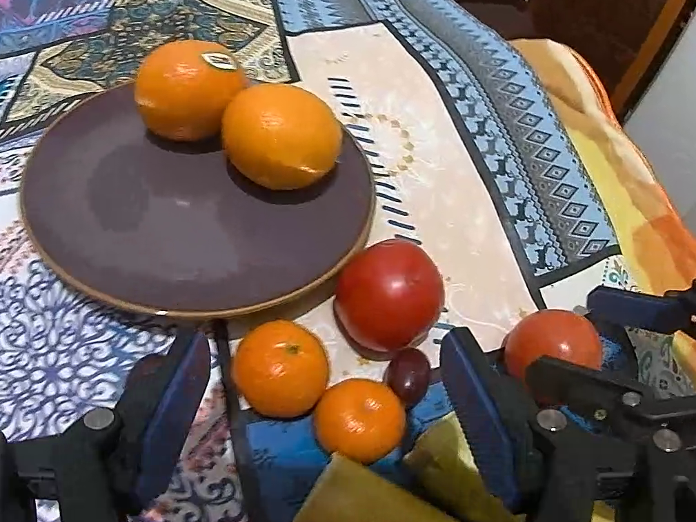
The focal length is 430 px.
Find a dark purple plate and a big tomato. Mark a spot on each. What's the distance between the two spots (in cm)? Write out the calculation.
Dark purple plate: pixel (161, 229), depth ~ 19.6 cm
Big tomato: pixel (389, 295), depth ~ 16.6 cm
Offset in the image plane ~ 10.9 cm
Depth offset = 19.6 - 16.6 = 3.0 cm
Distance = sqrt(offset in the image plane**2 + depth offset**2) = sqrt(10.9**2 + 3.0**2) = 11.3 cm
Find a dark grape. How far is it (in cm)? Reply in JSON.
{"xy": [410, 374], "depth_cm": 16.5}
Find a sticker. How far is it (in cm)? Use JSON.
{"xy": [219, 61], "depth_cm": 22.1}
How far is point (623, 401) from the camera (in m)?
0.106
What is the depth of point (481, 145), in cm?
25.9
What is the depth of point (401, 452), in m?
0.151
